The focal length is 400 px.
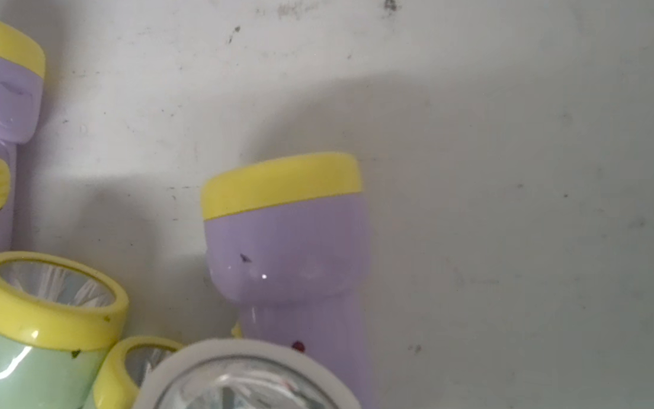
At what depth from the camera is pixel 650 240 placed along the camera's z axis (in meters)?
0.145

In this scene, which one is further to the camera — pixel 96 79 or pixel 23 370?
pixel 96 79

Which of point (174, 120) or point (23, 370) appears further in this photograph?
point (174, 120)

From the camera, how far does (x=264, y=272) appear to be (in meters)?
0.099

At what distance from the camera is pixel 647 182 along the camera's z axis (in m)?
0.146

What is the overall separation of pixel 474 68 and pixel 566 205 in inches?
1.94

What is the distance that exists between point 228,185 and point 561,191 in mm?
106

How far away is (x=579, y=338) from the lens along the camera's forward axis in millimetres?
141

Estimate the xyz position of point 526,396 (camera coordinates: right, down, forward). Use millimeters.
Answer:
(59, 56, 138)

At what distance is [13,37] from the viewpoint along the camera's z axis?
10.6 cm

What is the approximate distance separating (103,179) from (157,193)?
22mm

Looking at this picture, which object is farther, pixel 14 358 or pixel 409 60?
pixel 409 60

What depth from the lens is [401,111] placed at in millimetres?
144

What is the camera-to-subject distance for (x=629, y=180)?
0.480 ft

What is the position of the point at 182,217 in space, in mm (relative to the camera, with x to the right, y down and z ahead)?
(-52, 4, 135)

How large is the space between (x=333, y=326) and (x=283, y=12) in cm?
10.3

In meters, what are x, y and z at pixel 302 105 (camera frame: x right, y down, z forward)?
(-0.010, -0.032, 0.142)

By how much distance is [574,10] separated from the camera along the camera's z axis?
0.151 metres

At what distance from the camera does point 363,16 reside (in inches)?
5.77

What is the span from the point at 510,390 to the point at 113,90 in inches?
6.49
